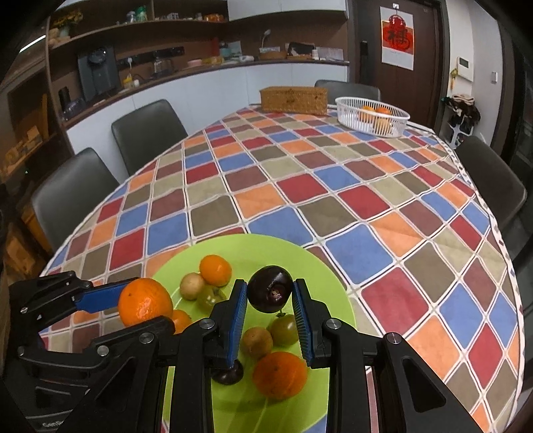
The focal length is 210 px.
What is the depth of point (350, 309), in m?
0.165
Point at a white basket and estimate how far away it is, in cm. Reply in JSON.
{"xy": [363, 121], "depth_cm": 49.4}
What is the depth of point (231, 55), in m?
1.529
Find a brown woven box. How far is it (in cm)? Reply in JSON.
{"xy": [278, 98], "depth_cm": 66.2}
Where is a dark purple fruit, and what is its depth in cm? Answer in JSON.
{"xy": [269, 290], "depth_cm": 11.1}
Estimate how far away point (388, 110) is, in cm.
55.9
